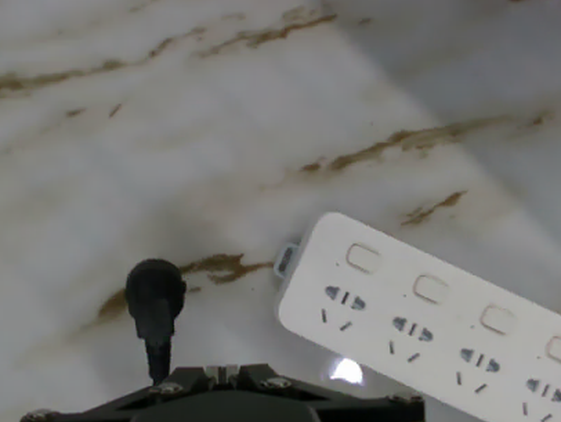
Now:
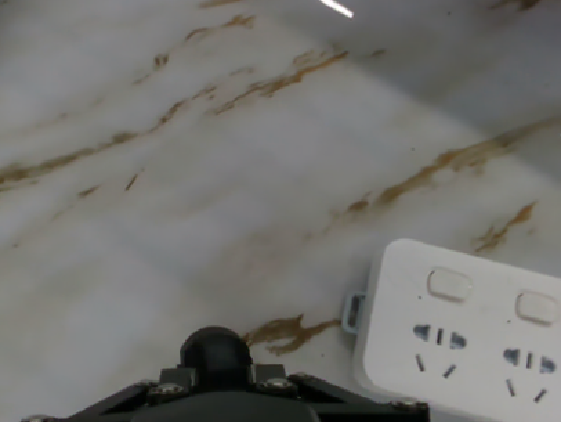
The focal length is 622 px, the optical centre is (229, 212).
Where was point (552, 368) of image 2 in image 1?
[429, 338]
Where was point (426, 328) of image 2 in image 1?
[336, 290]
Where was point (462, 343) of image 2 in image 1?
[362, 306]
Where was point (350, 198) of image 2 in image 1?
[304, 160]
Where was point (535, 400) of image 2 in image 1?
[409, 360]
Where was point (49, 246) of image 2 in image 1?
[36, 157]
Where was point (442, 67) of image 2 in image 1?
[421, 47]
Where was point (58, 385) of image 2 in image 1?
[33, 275]
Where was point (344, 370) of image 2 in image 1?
[269, 305]
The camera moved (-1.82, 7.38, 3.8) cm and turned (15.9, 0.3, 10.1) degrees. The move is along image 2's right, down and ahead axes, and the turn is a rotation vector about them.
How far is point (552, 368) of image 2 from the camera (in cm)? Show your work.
Match in image 1: (429, 338)
Lens distortion: small
With the camera's turn undone = (429, 338) rotated by (-15.9, -0.3, -10.1) degrees = (481, 490)
Parallax in y = 490 - 368 = 122 px
Pixels from centre = 490 - 212 = 278 px
Depth = (focal length * move down - pixels from centre * move ahead) / parallax = (622 * 7.38 - 278 * 3.8) / 122 = (4590.36 - 1056.4) / 122 = 3533.96 / 122 = 29.0 cm
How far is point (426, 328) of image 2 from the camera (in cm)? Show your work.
Match in image 1: (336, 290)
Lens distortion: small
With the camera's turn undone = (336, 290) rotated by (-15.9, -0.3, -10.1) degrees = (369, 453)
Parallax in y = 453 - 328 = 125 px
Pixels from centre = 453 - 212 = 241 px
Depth = (focal length * move down - pixels from centre * move ahead) / parallax = (622 * 7.38 - 241 * 3.8) / 125 = (4590.36 - 915.8) / 125 = 3674.56 / 125 = 29.4 cm
